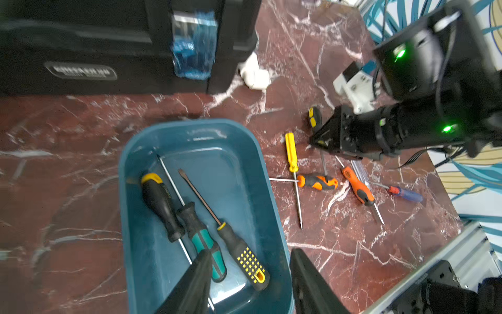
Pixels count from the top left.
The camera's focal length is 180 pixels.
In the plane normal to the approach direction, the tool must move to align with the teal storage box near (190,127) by 7.7 centimetres to the left and 1.7 centimetres up.
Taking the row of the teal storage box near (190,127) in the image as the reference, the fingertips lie below it.
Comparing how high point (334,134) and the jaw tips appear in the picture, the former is higher.
